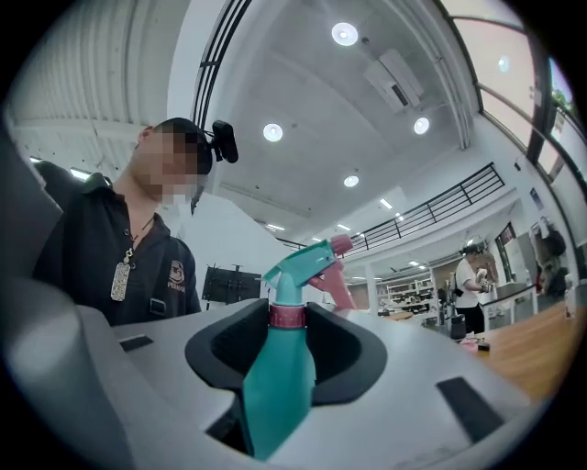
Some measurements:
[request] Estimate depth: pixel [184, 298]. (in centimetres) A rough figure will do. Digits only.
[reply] 33
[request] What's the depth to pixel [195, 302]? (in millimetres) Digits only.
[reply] 373
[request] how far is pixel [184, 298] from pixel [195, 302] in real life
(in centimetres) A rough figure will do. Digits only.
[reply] 6
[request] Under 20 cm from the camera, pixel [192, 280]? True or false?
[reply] False
